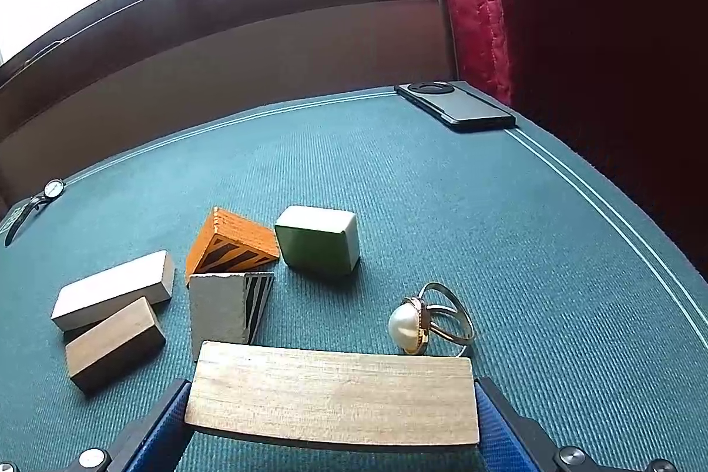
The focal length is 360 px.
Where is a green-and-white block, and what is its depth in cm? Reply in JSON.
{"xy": [317, 240], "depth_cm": 18.2}
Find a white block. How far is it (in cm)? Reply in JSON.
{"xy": [89, 301], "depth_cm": 18.7}
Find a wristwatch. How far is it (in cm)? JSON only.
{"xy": [53, 189], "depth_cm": 39.1}
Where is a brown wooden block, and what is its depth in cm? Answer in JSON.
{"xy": [121, 340], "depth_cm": 16.3}
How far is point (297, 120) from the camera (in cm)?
38.3
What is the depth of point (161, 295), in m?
0.195
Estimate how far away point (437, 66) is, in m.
0.557
